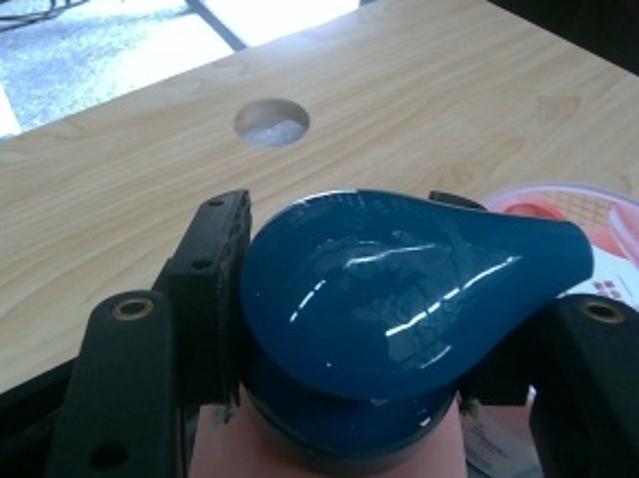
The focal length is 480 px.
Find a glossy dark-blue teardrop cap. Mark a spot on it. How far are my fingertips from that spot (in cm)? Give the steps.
Where the fingertips would meet: pixel (335, 246), depth ≈ 11.4 cm
Glossy dark-blue teardrop cap: pixel (378, 303), depth ≈ 6.9 cm
Forward = object depth - fingertip depth = 6.9 - 11.4 = -4.5 cm
Right of the fingertips ≈ 0.3 cm
Down from the fingertips ≈ 0.5 cm
Total distance = sqrt(forward^2 + right^2 + down^2) = sqrt((-4.5)^2 + 0.3^2 + 0.5^2) = 4.5 cm
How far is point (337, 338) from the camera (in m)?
0.07
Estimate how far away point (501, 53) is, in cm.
37.0
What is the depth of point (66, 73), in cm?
137.1
